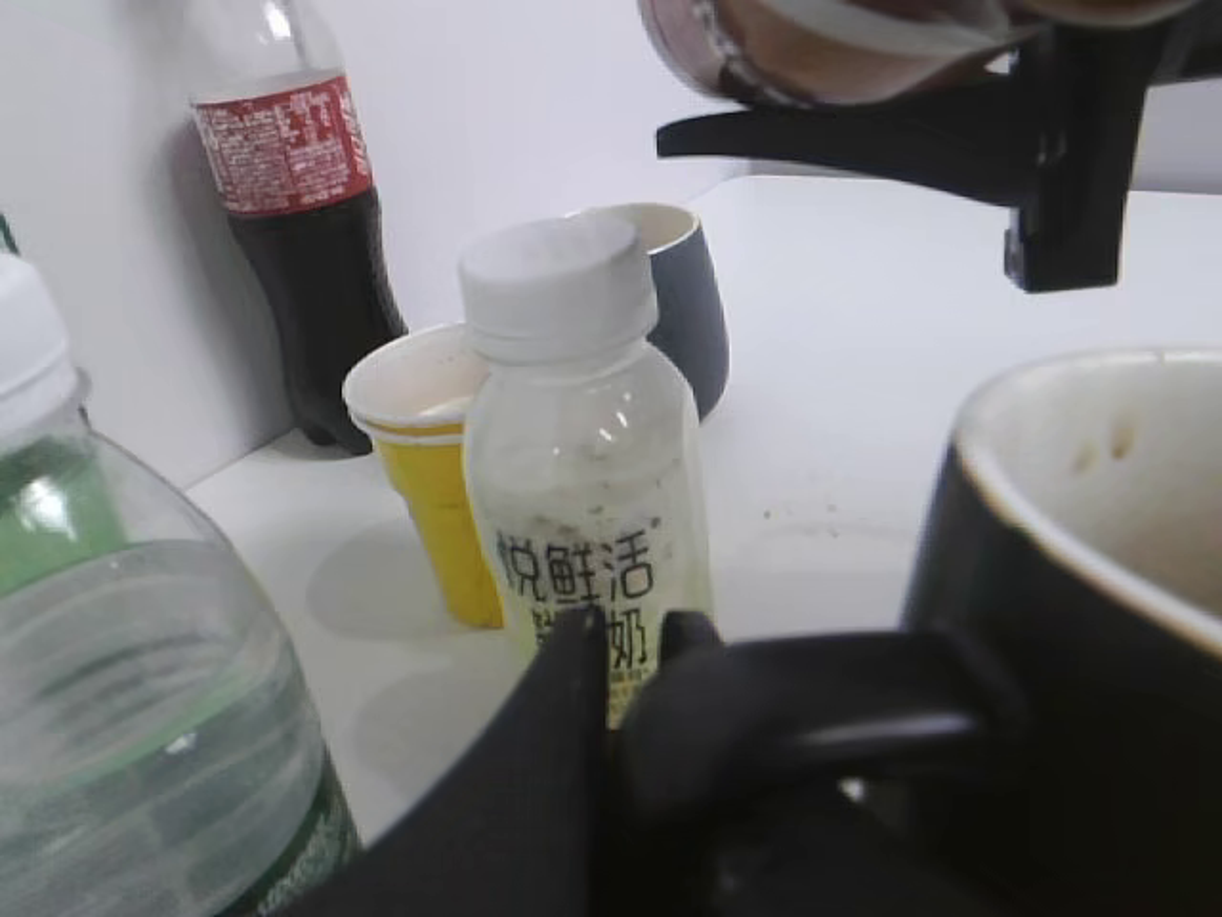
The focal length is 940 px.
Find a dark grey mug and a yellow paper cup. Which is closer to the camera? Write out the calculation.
Dark grey mug: pixel (684, 304), depth ≈ 38.6 cm
Yellow paper cup: pixel (430, 470), depth ≈ 27.5 cm
Compare the depths: 27.5 < 38.6
Closer to the camera: yellow paper cup
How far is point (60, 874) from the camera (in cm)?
13.2
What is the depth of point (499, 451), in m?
0.197
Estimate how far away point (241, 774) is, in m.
0.143
